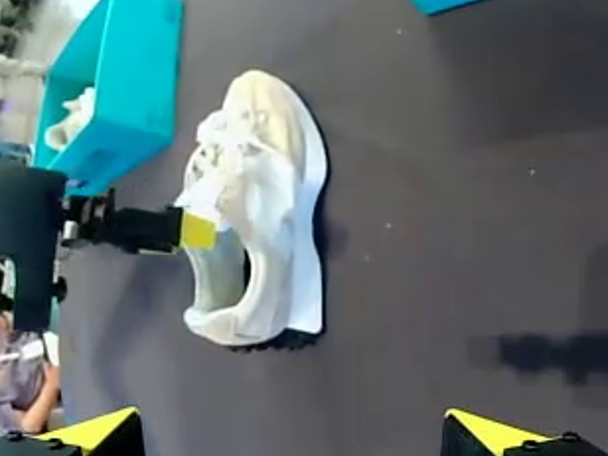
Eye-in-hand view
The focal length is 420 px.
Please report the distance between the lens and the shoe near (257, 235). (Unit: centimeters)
34.1 centimeters
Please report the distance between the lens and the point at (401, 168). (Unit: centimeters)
35.6 centimeters
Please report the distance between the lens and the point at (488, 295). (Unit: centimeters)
29.4 centimeters
